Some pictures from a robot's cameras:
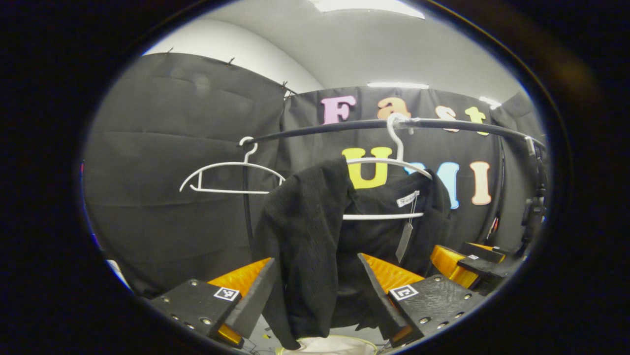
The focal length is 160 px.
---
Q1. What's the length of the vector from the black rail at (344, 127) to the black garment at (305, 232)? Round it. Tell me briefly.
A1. ~23 centimeters

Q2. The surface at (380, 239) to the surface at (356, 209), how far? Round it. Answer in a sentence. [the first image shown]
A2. They're about 11 centimeters apart.

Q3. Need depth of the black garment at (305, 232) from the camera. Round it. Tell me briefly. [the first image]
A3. Approximately 18 centimeters.

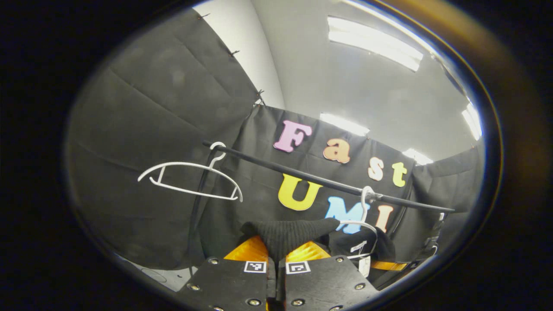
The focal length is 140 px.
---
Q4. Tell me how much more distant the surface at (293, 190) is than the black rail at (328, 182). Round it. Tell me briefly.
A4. Something like 71 centimeters.

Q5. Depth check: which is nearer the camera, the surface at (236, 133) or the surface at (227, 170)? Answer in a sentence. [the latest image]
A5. I'd say the surface at (227, 170).

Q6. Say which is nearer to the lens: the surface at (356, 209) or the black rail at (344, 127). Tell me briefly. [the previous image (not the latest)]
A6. The surface at (356, 209).

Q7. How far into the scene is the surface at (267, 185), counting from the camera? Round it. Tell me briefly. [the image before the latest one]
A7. Around 116 centimeters.

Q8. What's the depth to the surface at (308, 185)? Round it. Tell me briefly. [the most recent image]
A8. Roughly 103 centimeters.

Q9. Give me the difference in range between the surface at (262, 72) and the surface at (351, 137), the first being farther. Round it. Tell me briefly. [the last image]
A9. Roughly 54 centimeters farther from the camera.

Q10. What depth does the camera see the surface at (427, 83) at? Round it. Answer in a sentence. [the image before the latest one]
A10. I'd estimate 179 centimeters.

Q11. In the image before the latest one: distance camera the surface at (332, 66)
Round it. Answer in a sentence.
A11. The camera is 206 centimeters from the surface at (332, 66).

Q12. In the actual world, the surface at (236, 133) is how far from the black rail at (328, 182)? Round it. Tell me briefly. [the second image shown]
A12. Straight line: 112 centimeters.

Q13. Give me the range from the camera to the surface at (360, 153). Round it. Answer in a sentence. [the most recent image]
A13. It's roughly 105 centimeters from the lens.

